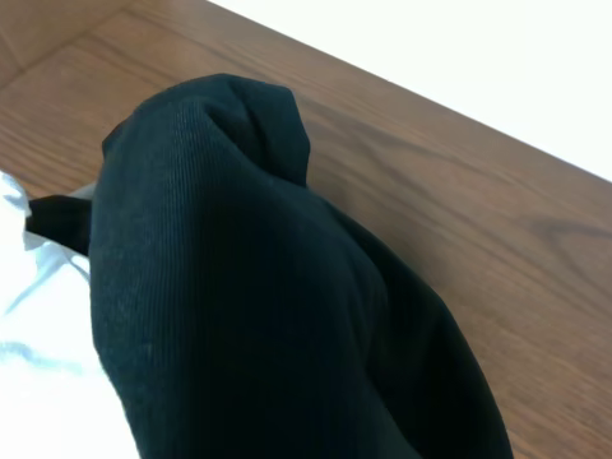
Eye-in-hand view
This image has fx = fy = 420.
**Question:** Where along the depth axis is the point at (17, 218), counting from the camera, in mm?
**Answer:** 202

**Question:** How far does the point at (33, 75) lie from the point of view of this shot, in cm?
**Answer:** 42.2

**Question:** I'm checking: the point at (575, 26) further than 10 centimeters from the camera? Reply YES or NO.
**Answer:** YES

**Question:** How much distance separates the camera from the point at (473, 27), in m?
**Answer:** 0.378

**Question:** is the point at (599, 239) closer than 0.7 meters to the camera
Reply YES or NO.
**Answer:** YES

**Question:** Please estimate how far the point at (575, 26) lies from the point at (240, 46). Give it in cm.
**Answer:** 33.0

